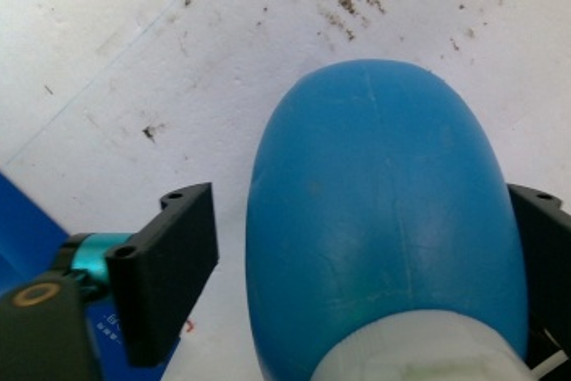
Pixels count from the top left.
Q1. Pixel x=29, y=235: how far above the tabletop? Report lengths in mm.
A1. 23 mm.

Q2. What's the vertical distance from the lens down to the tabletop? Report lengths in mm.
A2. 214 mm.

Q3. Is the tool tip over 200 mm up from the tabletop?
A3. Nope.

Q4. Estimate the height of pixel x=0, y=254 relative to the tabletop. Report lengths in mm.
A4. 46 mm.

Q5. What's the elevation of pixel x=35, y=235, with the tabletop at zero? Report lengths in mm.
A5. 21 mm.

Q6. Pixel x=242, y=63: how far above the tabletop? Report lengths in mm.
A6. 0 mm.

